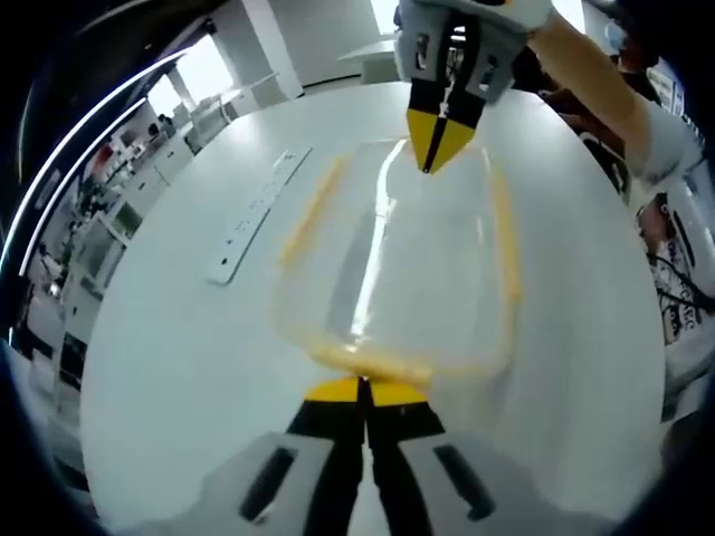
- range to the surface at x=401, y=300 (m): 0.199
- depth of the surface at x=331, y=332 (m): 0.197
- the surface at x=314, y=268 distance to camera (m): 0.238
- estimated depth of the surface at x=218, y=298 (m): 0.247
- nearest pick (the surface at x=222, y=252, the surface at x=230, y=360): surface at x=230, y=360
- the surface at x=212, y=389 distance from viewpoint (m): 0.186
